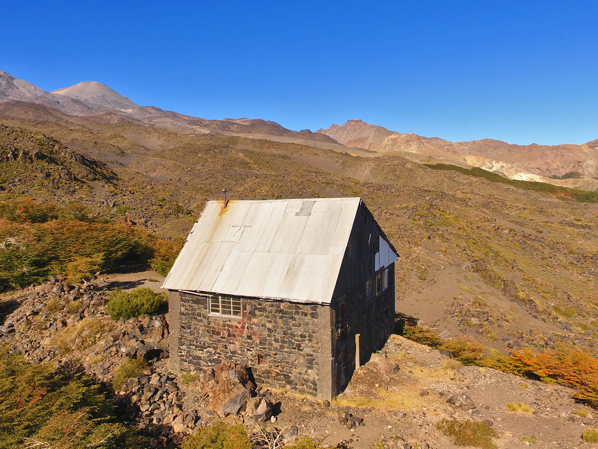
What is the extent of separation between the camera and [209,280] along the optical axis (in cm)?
1325

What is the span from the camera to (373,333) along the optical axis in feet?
54.2

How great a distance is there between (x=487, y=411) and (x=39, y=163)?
196 feet

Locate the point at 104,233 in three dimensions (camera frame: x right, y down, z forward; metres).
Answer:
(-14.19, 0.64, 24.26)

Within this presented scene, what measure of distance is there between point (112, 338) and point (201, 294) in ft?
16.6

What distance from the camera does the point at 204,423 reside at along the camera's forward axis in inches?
432

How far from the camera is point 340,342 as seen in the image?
12561mm

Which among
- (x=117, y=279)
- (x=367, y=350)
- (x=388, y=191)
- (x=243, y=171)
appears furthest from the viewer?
(x=243, y=171)

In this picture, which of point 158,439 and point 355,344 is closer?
point 158,439

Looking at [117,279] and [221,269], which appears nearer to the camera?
[221,269]

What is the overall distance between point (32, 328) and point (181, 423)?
973cm

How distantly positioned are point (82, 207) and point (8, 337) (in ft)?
69.8

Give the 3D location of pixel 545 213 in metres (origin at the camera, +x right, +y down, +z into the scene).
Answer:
(45.92, -2.11, 65.18)

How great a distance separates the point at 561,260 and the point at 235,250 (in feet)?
149

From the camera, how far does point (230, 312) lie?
42.7 feet

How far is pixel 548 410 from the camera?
12495 mm

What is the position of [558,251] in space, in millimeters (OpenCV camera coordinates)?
(33688, 3507, 45387)

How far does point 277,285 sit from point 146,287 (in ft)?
35.2

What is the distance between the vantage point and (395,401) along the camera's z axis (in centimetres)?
1262

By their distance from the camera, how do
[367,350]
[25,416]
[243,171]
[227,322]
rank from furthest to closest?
1. [243,171]
2. [367,350]
3. [227,322]
4. [25,416]

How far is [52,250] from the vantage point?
2068cm

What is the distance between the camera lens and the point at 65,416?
29.6 feet

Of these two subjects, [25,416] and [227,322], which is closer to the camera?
[25,416]
